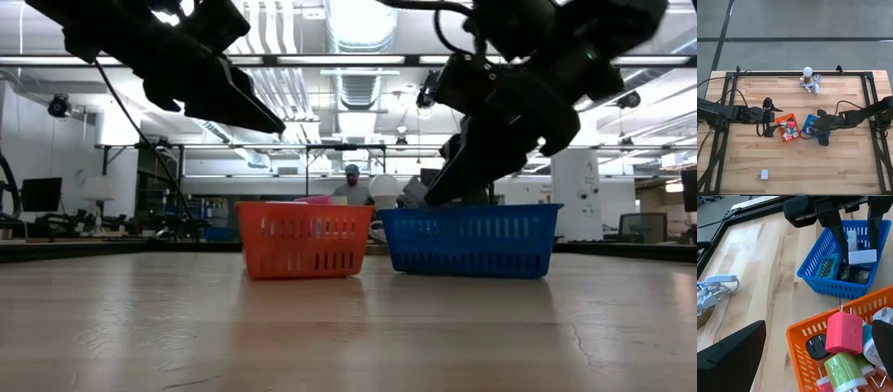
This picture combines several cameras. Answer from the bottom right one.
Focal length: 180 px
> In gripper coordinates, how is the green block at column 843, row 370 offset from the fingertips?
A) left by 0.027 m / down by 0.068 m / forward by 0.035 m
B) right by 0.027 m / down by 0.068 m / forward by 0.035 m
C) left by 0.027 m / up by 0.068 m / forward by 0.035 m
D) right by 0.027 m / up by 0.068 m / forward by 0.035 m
B
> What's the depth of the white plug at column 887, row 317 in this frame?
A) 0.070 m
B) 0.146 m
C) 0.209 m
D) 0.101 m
C
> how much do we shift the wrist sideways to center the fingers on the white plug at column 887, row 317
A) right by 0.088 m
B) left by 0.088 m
A
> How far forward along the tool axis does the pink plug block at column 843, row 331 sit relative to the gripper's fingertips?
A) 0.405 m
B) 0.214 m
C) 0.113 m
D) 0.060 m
D
